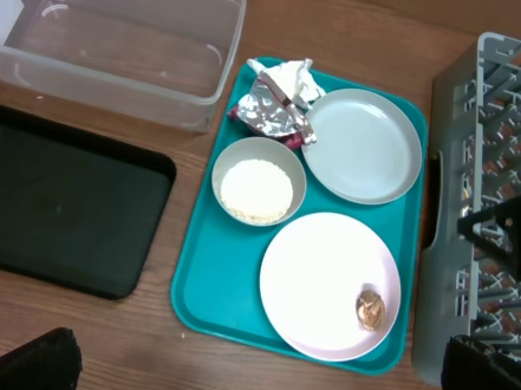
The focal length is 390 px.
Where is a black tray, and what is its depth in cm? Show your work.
Position in the image: (37, 200)
Endpoints: (13, 270), (57, 123)
Size in pixels = √((57 − 13)² + (270 − 123)²) = 153 px
True size ≈ 19.1 cm
Distance = focal length × true size ÷ size in pixels = 390 × 19.1 ÷ 153 = 48.7 cm
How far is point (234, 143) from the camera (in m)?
0.49
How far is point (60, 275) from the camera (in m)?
0.46
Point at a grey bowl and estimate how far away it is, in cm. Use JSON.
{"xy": [254, 148], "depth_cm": 51.5}
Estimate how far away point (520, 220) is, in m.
0.28
